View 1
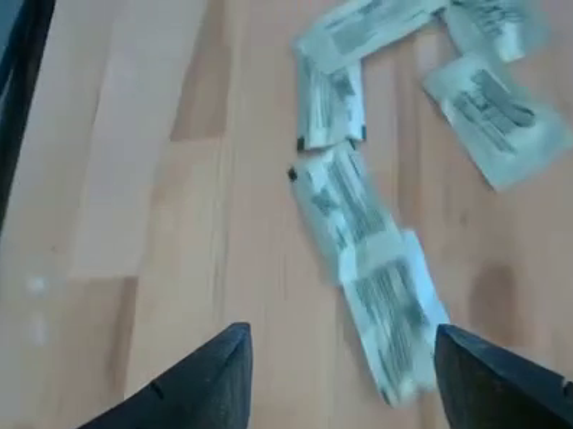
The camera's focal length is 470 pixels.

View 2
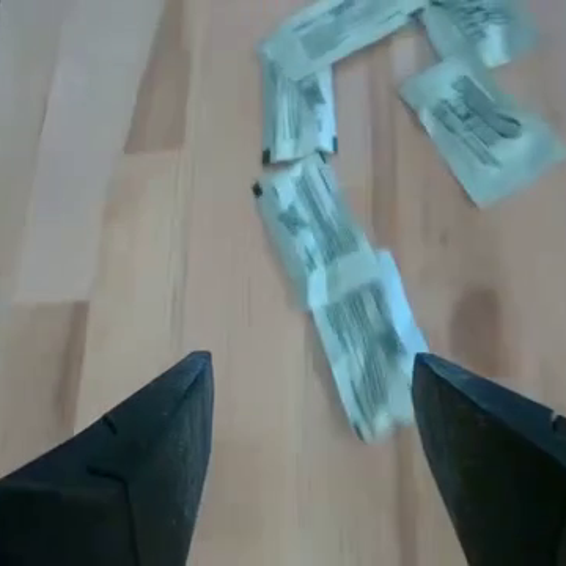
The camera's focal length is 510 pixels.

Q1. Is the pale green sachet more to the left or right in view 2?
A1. right

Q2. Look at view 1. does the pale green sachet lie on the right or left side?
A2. right

